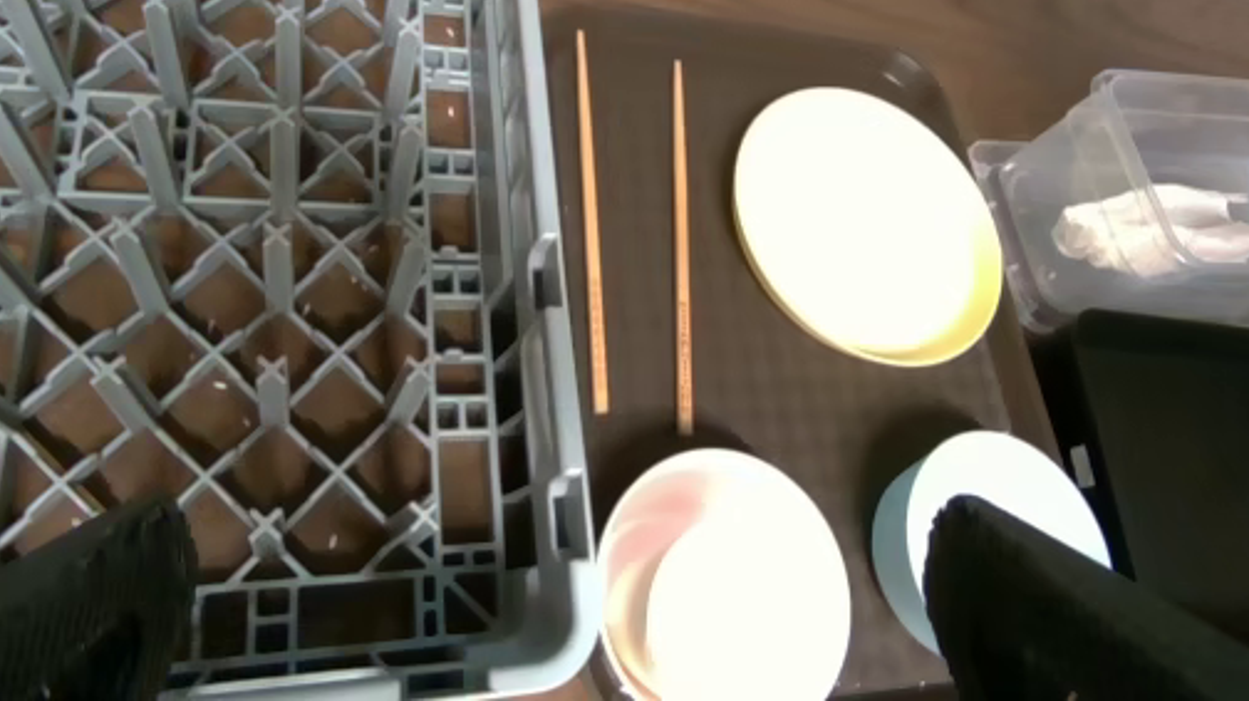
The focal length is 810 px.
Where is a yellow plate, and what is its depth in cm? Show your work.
Position in the image: (866, 226)
Edge pixels: (755, 118), (974, 337)
Size in pixels = sqrt((974 - 755)^2 + (337 - 118)^2) = 310 px
True size: about 18.4 cm
Depth = focal length * true size / size in pixels = 810 * 18.4 / 310 = 48.1 cm
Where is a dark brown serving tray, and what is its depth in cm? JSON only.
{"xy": [831, 414], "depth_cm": 44.6}
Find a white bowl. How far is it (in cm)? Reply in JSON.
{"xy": [722, 561], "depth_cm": 38.6}
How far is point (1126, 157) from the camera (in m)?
0.46
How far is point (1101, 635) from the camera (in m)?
0.07
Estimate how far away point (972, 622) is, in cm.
8.7
